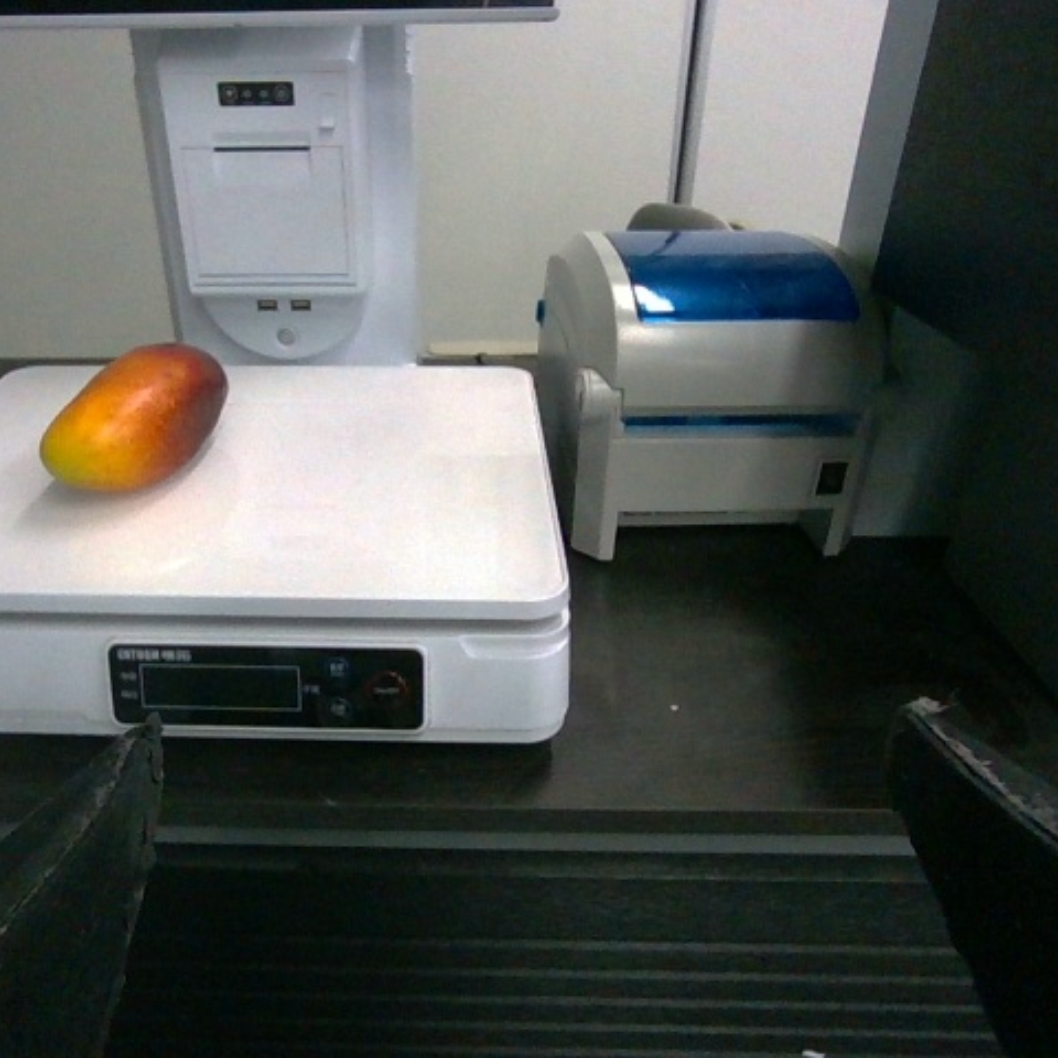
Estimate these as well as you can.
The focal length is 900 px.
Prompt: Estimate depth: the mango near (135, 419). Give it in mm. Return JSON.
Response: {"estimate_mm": 416}

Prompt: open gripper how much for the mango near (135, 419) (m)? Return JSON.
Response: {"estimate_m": 0.059}

